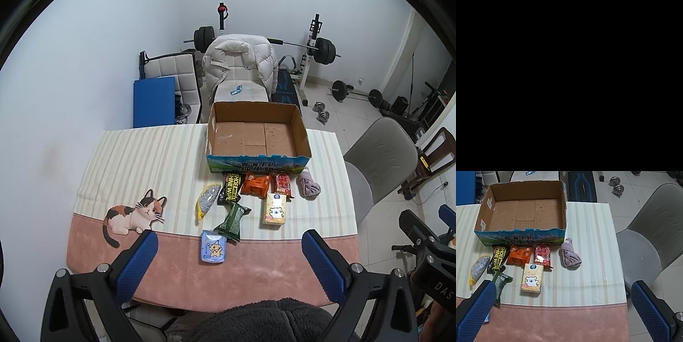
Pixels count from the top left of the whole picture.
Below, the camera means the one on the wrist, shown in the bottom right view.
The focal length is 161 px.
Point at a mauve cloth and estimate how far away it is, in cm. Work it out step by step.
Pixel: (569, 257)
Edges: (563, 242), (575, 267)
Apparent size = sqrt((575 - 563)^2 + (267 - 242)^2) = 28 px
Physical size ≈ 9.4 cm
Depth = focal length * physical size / apparent size = 161 * 9.4 / 28 = 54.1 cm
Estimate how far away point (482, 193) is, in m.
1.140
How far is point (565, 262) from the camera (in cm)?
55.1
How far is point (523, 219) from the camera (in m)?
0.658
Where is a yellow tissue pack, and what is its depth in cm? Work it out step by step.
Pixel: (532, 278)
Edges: (522, 276), (542, 279)
Apparent size = sqrt((542 - 522)^2 + (279 - 276)^2) = 20 px
Physical size ≈ 6.4 cm
Depth = focal length * physical size / apparent size = 161 * 6.4 / 20 = 51.5 cm
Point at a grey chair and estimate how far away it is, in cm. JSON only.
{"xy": [664, 224], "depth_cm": 82.1}
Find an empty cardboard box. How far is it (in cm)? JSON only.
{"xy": [481, 217], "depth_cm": 56.0}
